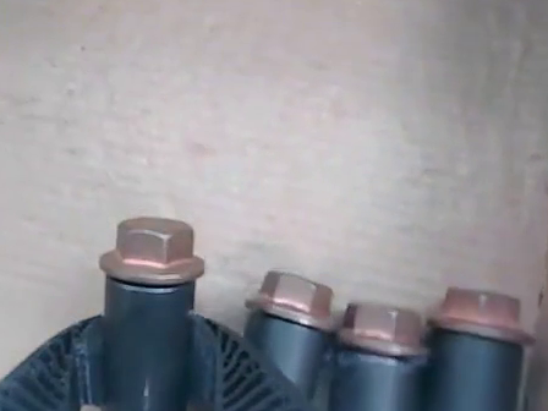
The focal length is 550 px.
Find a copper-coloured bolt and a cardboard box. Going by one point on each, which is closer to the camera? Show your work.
Copper-coloured bolt: at (286, 296), depth ≈ 12.6 cm
Cardboard box: at (346, 104), depth ≈ 15.4 cm
Comparison: 12.6 < 15.4
Closer to the camera: copper-coloured bolt
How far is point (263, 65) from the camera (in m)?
0.16
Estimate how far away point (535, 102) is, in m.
0.15
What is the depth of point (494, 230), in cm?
14.3
